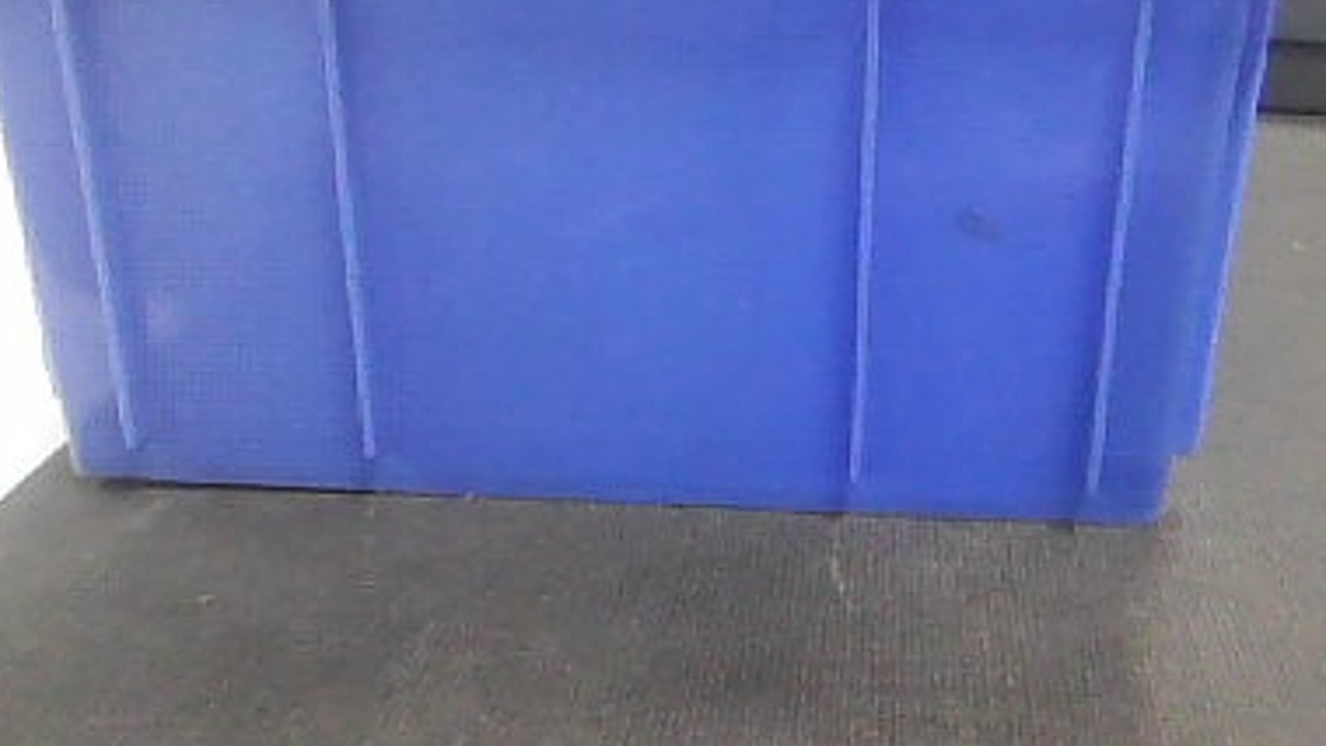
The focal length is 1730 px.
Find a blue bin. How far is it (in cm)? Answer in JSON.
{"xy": [495, 138], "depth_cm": 44.1}
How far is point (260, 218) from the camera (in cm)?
45.1
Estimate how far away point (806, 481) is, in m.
0.487
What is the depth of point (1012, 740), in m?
0.388
